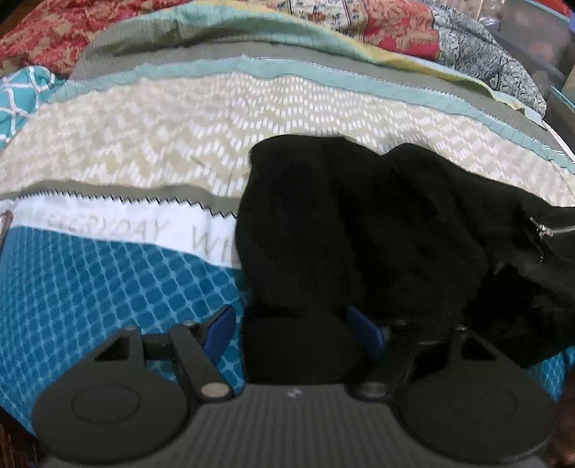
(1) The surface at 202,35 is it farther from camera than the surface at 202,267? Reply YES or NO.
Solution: YES.
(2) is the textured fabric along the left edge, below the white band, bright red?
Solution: No, it's blue
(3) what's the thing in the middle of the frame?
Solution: A bunched-up piece of black fabric, maybe clothing
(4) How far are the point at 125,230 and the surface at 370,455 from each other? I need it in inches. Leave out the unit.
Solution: 8.2
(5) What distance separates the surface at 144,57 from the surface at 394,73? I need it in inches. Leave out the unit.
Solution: 22.0
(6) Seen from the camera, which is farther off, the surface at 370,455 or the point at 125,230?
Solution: point at 125,230
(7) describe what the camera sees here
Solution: A black gripper is at the bottom edge, in front of a crumpled dark cloth lying on a striped, patterned bedspread, with more patterned fabrics along the top.
